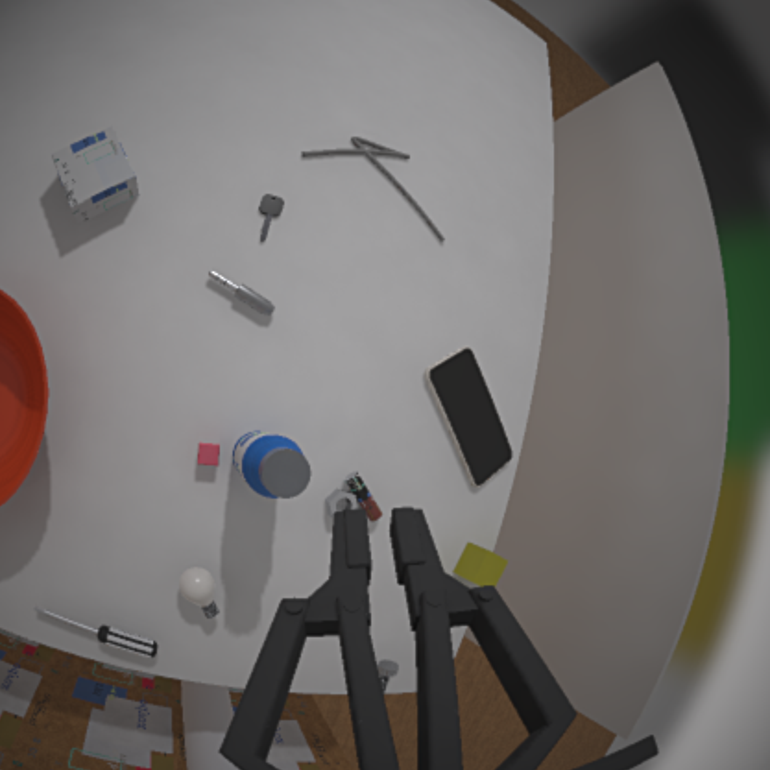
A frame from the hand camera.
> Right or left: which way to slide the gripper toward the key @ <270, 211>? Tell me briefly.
Easy: left.
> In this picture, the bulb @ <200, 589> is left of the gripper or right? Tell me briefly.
That's left.
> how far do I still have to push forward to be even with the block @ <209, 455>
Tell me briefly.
That'd be 0.159 m.
